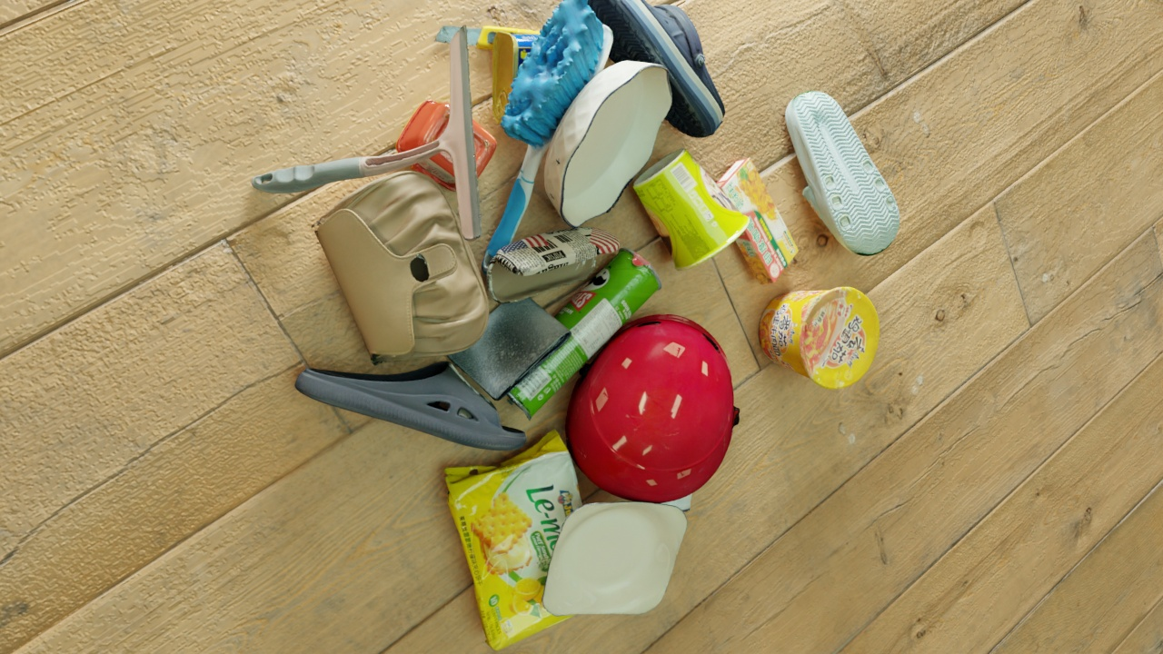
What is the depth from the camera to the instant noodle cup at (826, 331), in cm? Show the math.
Edge pixels: (758, 336), (879, 336)
Real span across the view ~ 16.7 cm
Span in the image = 879 - 758 = 121 px
Focal length ~ 830 px
Distance from the camera = focal length * real span / span in the image = 830 * 16.7 / 121 = 114.6 cm
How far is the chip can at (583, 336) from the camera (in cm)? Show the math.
Edge pixels: (646, 260), (510, 400)
Real span across the view ~ 23.8 cm
Span in the image = sqrt((646 - 510)**2 + (400 - 260)**2) = 195 px
Distance from the camera = focal length * real span / span in the image = 830 * 23.8 / 195 = 101.3 cm
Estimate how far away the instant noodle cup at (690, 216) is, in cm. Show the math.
Edge pixels: (655, 163), (716, 255)
Real span across the view ~ 13.8 cm
Span in the image = sqrt((716 - 655)**2 + (255 - 163)**2) = 110 px
Distance from the camera = focal length * real span / span in the image = 830 * 13.8 / 110 = 104.1 cm
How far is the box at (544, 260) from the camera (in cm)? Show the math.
Edge pixels: (486, 280), (618, 241)
Real span across the view ~ 16.0 cm
Span in the image = sqrt((618 - 486)**2 + (280 - 241)**2) = 138 px
Distance from the camera = focal length * real span / span in the image = 830 * 16.0 / 138 = 96.2 cm
